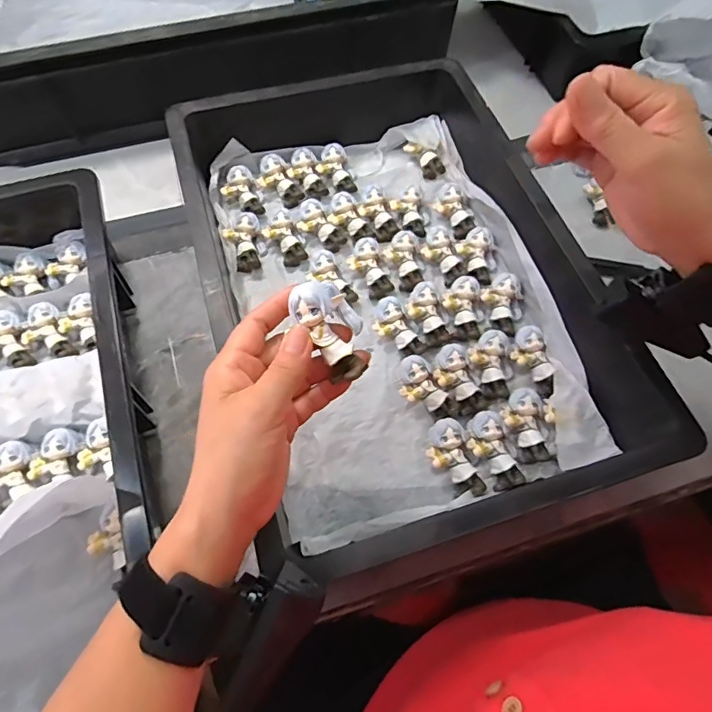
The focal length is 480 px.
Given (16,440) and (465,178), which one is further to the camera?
(465,178)

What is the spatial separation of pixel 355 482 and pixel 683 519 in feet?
1.741

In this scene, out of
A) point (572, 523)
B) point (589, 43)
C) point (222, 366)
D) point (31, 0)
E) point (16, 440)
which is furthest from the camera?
point (31, 0)

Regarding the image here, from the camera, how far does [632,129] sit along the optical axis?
258 mm

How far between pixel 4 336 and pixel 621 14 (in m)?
0.892

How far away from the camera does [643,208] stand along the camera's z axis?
0.900 ft

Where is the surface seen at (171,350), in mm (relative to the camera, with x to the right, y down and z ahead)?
(-174, -5, 451)

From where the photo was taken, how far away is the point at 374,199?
0.508 meters

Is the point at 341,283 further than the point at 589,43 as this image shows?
No

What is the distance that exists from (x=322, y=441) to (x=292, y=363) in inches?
6.45

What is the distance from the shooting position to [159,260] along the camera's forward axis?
489mm

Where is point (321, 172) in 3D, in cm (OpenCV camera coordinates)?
(-3.9, -20.2, 52.5)

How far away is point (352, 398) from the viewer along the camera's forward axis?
1.420ft

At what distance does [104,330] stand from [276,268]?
0.183 metres

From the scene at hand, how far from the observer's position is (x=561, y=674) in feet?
0.864

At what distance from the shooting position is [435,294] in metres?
0.459

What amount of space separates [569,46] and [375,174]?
10.44 inches

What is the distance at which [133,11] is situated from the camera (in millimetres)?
641

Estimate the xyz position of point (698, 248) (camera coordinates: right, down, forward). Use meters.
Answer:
(0.191, -0.061, 0.275)

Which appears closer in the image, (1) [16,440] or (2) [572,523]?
(1) [16,440]

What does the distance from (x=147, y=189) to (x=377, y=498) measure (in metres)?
0.411

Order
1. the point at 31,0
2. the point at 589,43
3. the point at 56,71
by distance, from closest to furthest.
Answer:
the point at 56,71 → the point at 589,43 → the point at 31,0

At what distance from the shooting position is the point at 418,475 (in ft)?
1.337
